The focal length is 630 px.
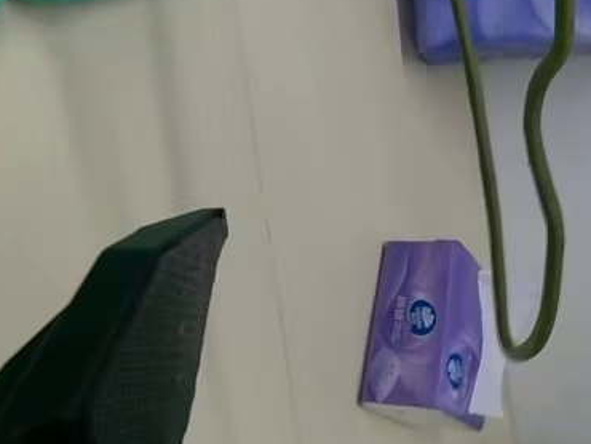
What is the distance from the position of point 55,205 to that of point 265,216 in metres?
0.13

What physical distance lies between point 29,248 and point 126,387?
17.6 centimetres

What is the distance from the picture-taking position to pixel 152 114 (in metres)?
0.28

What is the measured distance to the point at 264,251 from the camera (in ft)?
1.15

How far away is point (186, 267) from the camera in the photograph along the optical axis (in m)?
0.09

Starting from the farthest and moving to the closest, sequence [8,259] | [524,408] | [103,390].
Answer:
[524,408] → [8,259] → [103,390]

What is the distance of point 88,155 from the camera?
25.2cm

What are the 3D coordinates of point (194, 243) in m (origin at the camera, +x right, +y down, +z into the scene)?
(-0.014, 0.003, 0.092)

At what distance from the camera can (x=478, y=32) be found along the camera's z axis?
487 mm

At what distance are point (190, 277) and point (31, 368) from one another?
28 millimetres

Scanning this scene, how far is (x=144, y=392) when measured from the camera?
74mm

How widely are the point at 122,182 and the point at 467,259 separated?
279 mm

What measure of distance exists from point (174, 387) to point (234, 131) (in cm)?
25.3

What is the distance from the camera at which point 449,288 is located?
0.44 m

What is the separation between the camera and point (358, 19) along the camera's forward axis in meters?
0.46

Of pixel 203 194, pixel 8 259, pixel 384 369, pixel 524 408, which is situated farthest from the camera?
pixel 524 408

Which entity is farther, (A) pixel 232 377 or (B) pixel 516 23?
(B) pixel 516 23

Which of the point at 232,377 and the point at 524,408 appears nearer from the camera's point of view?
the point at 232,377

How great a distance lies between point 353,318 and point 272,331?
3.87 inches

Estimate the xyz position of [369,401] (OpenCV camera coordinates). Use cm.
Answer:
(5.1, 12.0, 43.2)

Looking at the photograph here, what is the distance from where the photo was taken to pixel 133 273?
77 millimetres

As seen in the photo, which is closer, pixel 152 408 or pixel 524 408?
pixel 152 408

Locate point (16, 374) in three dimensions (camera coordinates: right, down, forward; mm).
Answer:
(-27, 15, 67)
